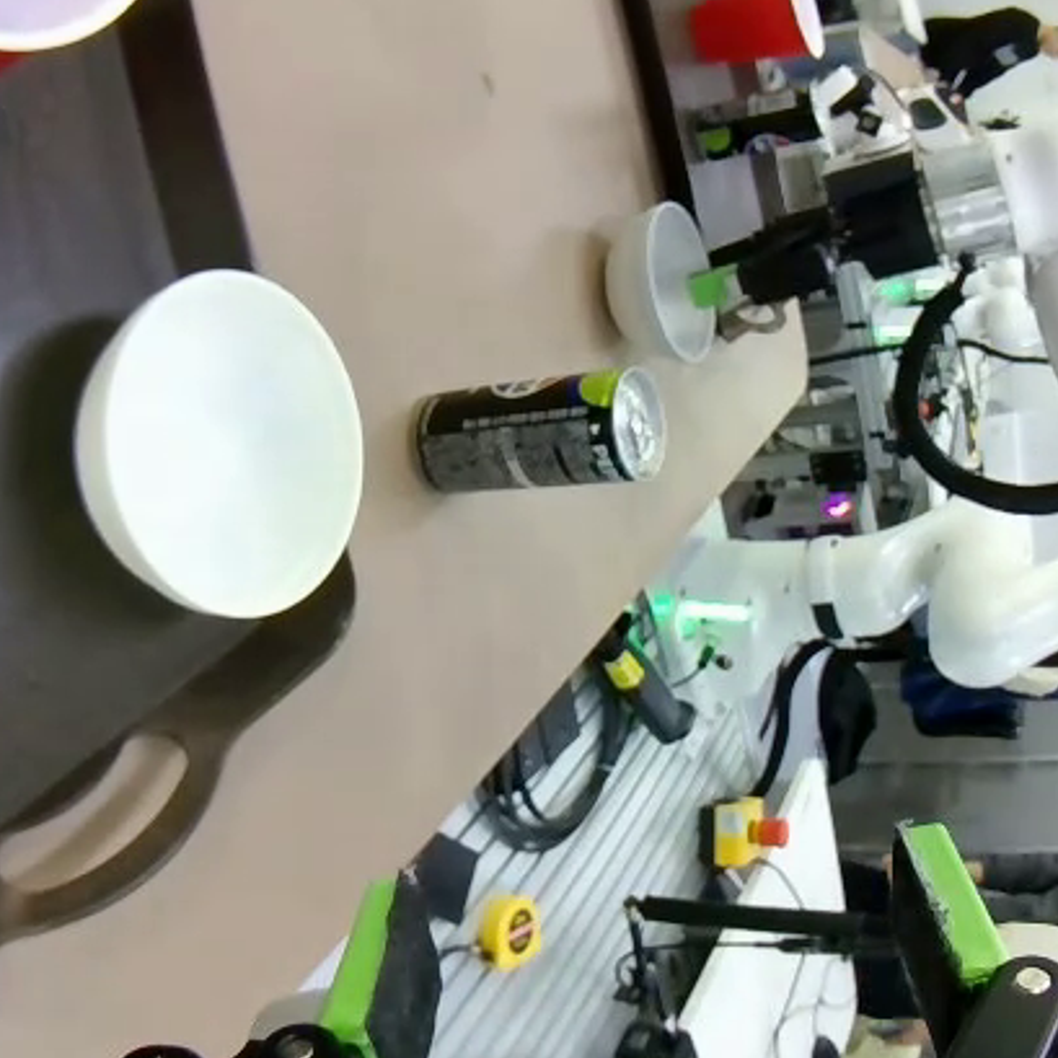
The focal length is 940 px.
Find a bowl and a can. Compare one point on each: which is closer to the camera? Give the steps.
Bowl: pixel (218, 417), depth ≈ 30.6 cm
Can: pixel (585, 425), depth ≈ 40.3 cm
Compare the depths: 30.6 < 40.3
Closer: bowl
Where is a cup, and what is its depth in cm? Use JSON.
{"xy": [759, 21], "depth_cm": 74.6}
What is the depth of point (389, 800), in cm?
45.0
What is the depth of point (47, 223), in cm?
28.0
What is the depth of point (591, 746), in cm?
86.1
